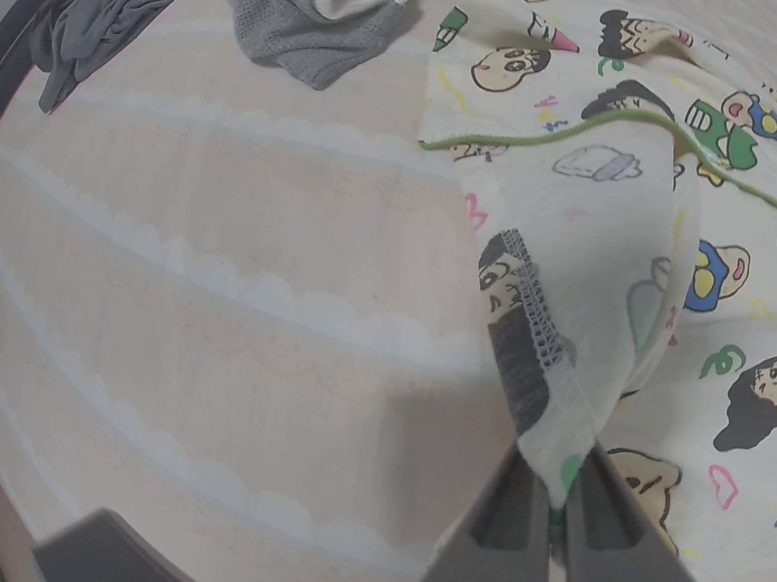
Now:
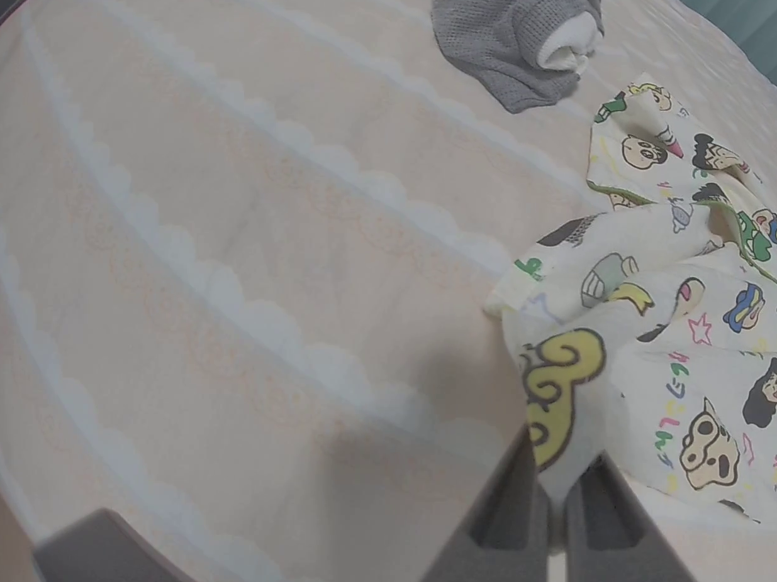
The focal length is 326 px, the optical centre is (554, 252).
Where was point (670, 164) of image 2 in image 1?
[556, 67]
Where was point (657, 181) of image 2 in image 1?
[534, 101]
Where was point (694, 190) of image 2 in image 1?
[595, 95]
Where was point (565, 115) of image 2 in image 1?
[394, 61]
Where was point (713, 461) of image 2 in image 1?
hidden
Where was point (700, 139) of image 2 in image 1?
[609, 18]
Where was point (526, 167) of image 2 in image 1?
[322, 158]
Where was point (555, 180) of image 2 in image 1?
[362, 158]
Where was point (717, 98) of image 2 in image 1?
out of view
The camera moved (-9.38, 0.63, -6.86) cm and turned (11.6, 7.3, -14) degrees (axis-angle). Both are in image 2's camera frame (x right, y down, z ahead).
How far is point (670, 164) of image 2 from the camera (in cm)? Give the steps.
In image 1: (556, 67)
Lens distortion: too large to triangulate
Depth by eye: about 24.8 cm
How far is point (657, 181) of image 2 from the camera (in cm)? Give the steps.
In image 1: (534, 101)
Lens distortion: too large to triangulate
Depth by eye: about 23.6 cm
